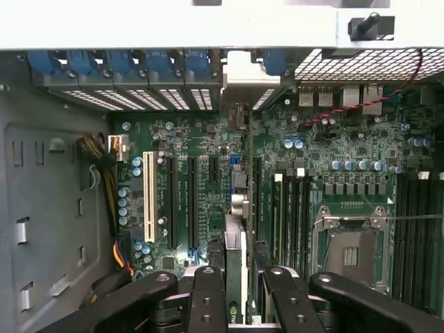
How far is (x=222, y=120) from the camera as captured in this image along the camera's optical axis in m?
0.26

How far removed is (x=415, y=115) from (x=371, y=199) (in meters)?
0.09

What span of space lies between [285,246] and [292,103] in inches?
5.48

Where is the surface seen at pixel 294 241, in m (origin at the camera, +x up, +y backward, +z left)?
(-0.071, -0.269, -0.072)

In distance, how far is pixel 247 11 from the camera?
0.369ft

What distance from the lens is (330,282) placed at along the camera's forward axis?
99 mm

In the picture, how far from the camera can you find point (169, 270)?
0.27 metres

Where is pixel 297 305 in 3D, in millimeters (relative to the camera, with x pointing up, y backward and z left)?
(-41, -81, -23)

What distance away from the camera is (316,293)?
3.86 inches

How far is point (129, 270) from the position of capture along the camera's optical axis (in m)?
0.23

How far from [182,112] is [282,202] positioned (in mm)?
129

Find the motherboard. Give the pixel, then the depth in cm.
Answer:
[209, 149], 26.5 cm

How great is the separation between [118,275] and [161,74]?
0.16m

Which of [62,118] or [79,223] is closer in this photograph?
[62,118]

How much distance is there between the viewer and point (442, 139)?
26.5 cm

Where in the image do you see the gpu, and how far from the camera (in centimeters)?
(236, 267), 13.1 centimeters

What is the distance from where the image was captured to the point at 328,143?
0.868 feet

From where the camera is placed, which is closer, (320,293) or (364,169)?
(320,293)

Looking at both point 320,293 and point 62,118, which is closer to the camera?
point 320,293
